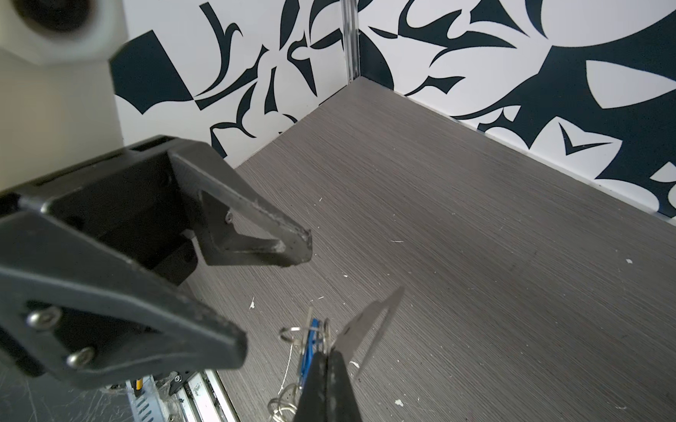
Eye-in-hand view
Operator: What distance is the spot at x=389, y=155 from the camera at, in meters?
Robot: Its depth is about 0.621 meters.
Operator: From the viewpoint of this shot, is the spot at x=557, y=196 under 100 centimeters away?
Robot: yes
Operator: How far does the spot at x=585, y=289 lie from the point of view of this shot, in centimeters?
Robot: Its depth is about 41.6 centimeters.
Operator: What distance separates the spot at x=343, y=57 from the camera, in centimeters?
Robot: That's 80.9 centimeters.
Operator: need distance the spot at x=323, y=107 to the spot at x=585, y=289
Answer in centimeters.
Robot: About 67.5 centimeters.
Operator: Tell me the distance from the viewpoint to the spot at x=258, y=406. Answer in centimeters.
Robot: Estimated at 37.7 centimeters.
